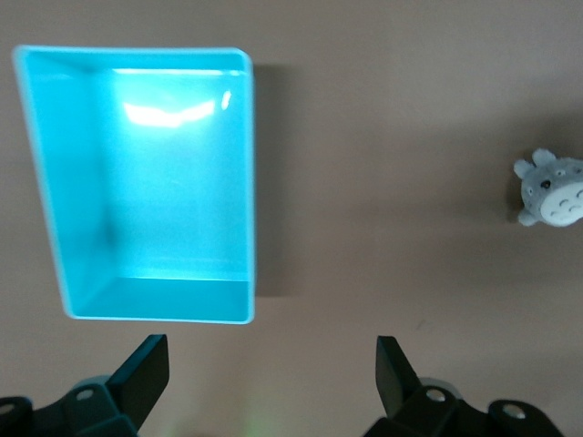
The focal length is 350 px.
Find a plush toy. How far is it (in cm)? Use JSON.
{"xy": [551, 181], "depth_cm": 43.9}
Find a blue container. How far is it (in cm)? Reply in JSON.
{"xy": [140, 132], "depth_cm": 47.9}
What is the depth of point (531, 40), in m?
0.441
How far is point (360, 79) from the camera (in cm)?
45.6
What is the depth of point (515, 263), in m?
0.532
